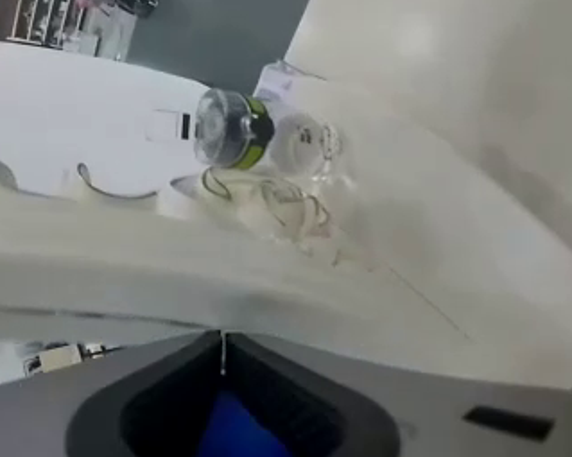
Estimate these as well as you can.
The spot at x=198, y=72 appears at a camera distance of 166.4 cm.
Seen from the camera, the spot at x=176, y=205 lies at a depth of 17.0 cm.
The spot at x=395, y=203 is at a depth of 28.3 cm.
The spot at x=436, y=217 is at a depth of 26.3 cm.
